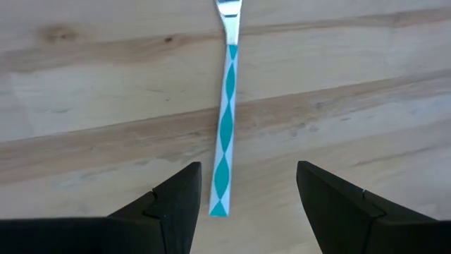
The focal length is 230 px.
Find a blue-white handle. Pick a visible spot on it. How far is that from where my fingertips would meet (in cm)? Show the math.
Where the fingertips would meet: at (248, 169), depth ≈ 11.0 cm
Blue-white handle: at (221, 182), depth ≈ 16.4 cm
Forward = object depth - fingertip depth = 16.4 - 11.0 = 5.4 cm
Right of the fingertips ≈ -1.4 cm
Down from the fingertips ≈ 1.9 cm
Distance = √(forward² + right² + down²) = √(5.4² + (-1.4)² + 1.9²) = 5.9 cm
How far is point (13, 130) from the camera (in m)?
0.13
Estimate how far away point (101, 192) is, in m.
0.15
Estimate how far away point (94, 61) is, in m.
0.13
